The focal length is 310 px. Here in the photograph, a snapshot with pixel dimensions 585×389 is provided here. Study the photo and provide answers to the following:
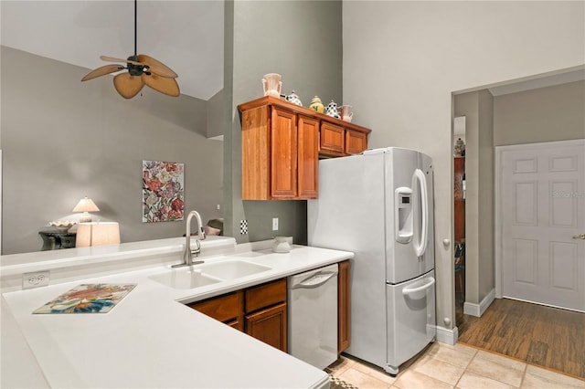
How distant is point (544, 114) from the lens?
12.6 feet

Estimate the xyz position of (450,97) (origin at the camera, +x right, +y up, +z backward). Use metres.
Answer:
(1.45, 0.89, -2.89)

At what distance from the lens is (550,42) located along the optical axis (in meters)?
2.42

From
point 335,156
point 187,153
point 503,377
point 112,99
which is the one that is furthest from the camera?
point 187,153

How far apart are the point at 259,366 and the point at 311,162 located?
2087mm

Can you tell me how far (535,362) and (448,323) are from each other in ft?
2.14

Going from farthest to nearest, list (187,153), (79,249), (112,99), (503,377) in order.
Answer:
1. (187,153)
2. (112,99)
3. (503,377)
4. (79,249)

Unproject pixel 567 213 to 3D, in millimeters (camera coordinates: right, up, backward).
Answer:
(3217, -219, -3688)

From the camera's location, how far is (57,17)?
4125mm

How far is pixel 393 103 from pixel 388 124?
0.22 metres

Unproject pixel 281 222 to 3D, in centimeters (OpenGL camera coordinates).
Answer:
(-11, -26, -299)

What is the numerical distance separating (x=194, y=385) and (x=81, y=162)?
531 centimetres

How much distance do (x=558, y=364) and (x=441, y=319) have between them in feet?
2.85

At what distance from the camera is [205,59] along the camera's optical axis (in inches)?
220

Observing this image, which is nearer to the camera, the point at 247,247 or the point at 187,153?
the point at 247,247

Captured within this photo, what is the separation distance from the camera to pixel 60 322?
3.70 feet

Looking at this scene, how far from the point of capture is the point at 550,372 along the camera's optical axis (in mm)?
2389

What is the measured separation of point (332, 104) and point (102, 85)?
4.21 metres

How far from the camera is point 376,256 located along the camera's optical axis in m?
2.43

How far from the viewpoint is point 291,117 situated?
8.42 feet

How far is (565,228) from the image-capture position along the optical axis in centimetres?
371

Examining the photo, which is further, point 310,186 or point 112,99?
point 112,99

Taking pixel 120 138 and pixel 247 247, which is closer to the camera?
pixel 247 247
